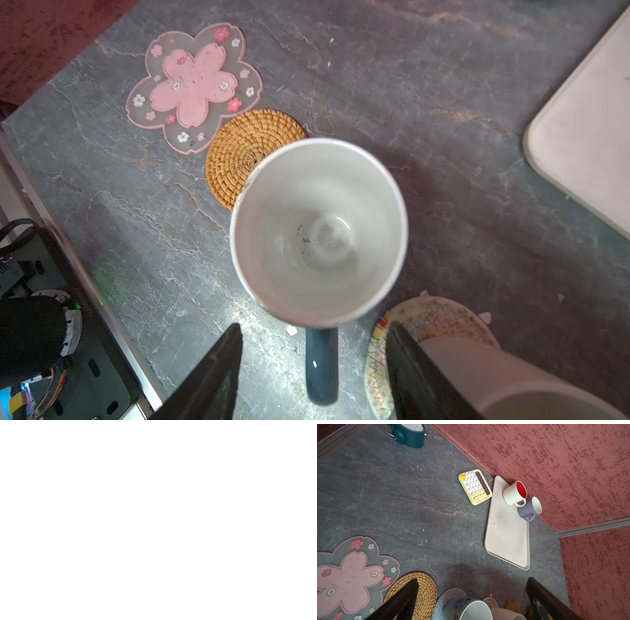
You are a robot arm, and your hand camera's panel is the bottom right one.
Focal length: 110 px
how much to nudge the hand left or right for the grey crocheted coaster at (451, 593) 2.1 in left.
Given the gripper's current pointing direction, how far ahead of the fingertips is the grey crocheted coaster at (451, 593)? ~4.8 in.
